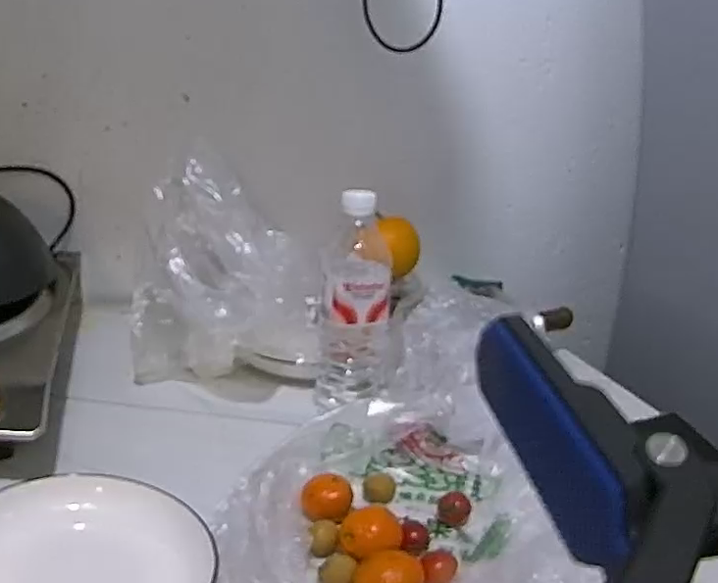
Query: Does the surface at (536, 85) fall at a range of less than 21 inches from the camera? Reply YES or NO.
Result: NO
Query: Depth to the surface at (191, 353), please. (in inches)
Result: 24.6 inches
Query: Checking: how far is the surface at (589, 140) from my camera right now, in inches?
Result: 39.7 inches
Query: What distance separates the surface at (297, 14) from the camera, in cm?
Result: 77.5 centimeters
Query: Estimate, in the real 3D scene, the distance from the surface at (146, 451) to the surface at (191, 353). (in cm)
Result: 14.1 centimeters
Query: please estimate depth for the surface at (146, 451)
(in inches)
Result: 20.1 inches
